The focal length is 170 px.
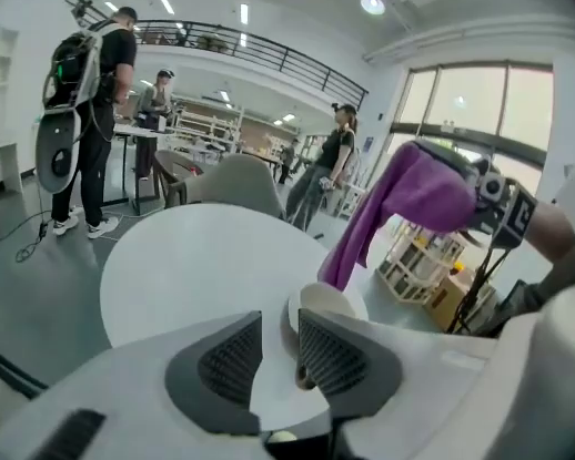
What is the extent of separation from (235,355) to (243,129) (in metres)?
5.151

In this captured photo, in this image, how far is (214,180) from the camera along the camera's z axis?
76.6 centimetres

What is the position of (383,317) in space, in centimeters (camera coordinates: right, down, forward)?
(96.8, 86.8, 145.4)

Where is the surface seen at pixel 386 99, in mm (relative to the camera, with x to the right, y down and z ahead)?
(2349, -3026, 3036)

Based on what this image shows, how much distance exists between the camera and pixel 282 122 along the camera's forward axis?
4.364 meters

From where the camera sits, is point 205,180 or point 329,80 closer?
point 205,180

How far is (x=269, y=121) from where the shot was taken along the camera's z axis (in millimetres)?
4350

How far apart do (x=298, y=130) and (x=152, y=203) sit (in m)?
4.368

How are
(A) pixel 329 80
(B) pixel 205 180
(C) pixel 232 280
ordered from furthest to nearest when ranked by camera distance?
(A) pixel 329 80
(B) pixel 205 180
(C) pixel 232 280

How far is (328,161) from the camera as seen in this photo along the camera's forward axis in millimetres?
1591

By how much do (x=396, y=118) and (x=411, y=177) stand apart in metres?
4.534

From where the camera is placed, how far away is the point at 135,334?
0.507 ft

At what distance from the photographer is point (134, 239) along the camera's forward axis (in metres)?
0.267

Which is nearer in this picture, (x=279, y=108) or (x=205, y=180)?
(x=205, y=180)

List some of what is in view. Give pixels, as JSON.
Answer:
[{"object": "mug", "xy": [333, 298]}]

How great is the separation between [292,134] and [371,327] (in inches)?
209.02

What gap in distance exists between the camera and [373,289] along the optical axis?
5.867 feet

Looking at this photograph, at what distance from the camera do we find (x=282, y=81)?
2.975 metres
